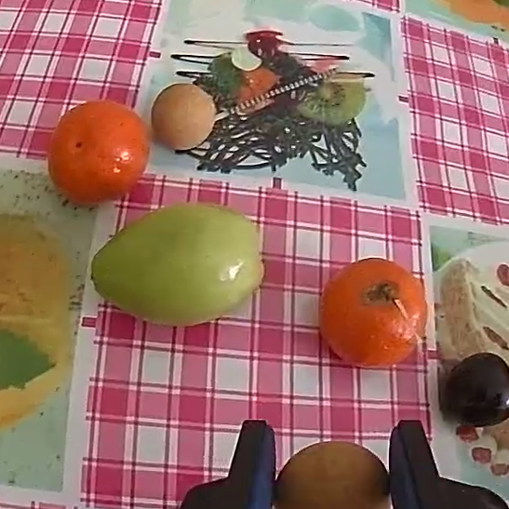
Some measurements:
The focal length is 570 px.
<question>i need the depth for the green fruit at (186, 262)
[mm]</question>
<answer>The green fruit at (186, 262) has a depth from the camera of 167 mm.</answer>
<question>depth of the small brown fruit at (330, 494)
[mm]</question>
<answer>The small brown fruit at (330, 494) appears at a camera distance of 116 mm.</answer>
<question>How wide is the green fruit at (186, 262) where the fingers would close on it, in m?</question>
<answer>The green fruit at (186, 262) has a width of 0.037 m.</answer>
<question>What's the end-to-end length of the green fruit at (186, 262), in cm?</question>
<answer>The actual length of the green fruit at (186, 262) is close to 5.3 cm.</answer>
